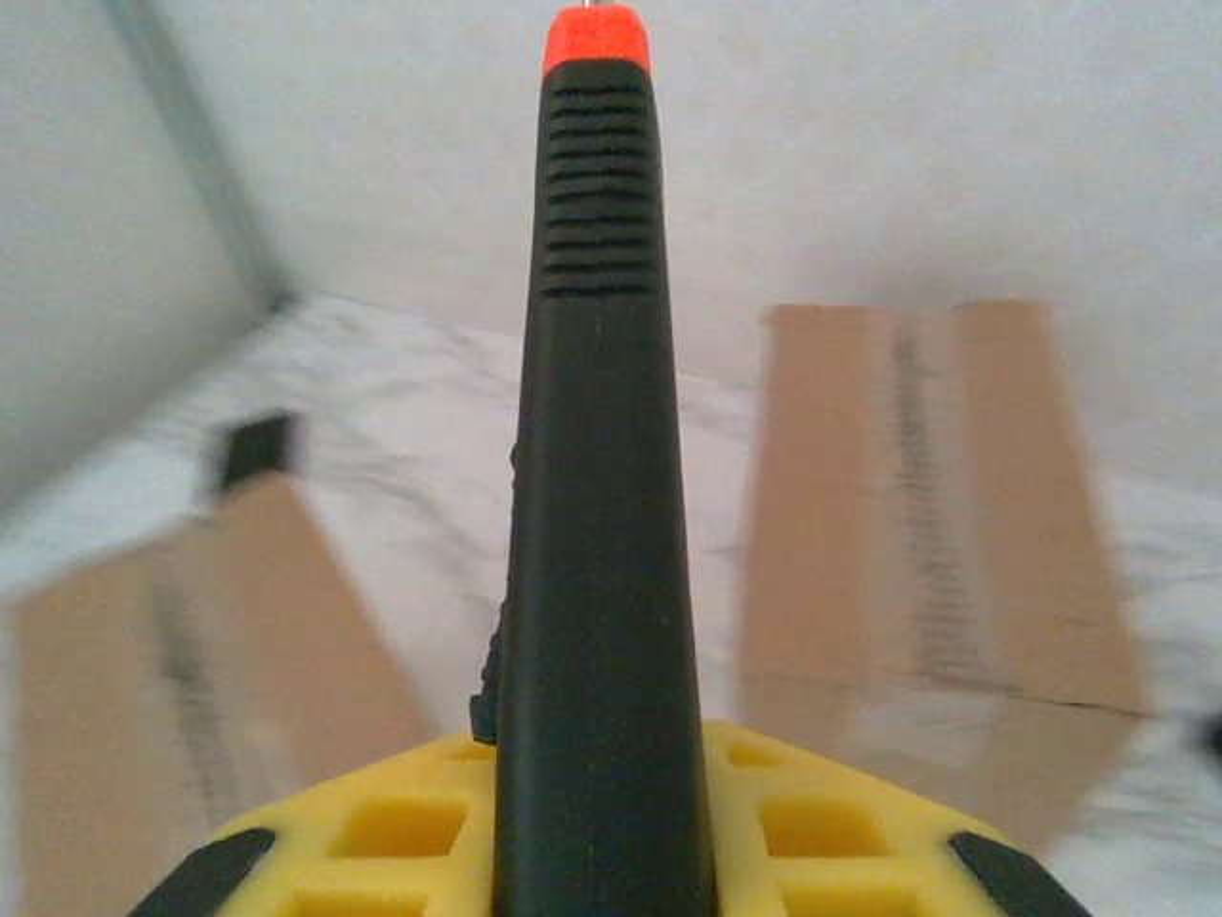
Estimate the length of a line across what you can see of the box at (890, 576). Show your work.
True span ≈ 13.1 cm
Edge pixels: (745, 576), (1112, 576)
Span in pixels = 1112 - 745 = 367 px
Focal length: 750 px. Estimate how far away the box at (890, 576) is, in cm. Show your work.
Distance = focal length · true span / span in pixels = 750 · 13.1 / 367 = 26.8 cm
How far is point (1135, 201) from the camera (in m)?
0.403
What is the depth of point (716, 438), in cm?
58.8
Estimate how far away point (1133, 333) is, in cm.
44.9
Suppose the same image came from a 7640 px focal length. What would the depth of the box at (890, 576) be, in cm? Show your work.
Distance = focal length · true span / span in pixels = 7640 · 13.1 / 367 = 272.7 cm
